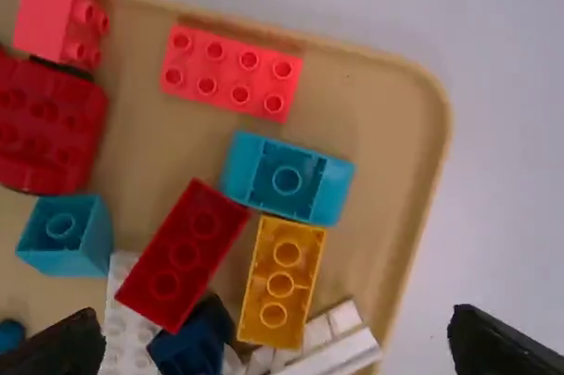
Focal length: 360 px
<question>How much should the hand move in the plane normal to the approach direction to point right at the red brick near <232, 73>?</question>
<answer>The in-plane displacement from the gripper axis to the red brick near <232, 73> amounts to 21 mm left and 49 mm up.</answer>
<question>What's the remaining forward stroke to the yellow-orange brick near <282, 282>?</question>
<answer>Around 71 mm to go.</answer>
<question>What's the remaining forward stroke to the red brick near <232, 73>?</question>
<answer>Around 112 mm to go.</answer>
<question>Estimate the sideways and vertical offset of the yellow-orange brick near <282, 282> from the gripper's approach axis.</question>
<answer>Move the gripper 3 mm right and 45 mm down.</answer>
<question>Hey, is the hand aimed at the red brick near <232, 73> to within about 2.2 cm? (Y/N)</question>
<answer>N</answer>
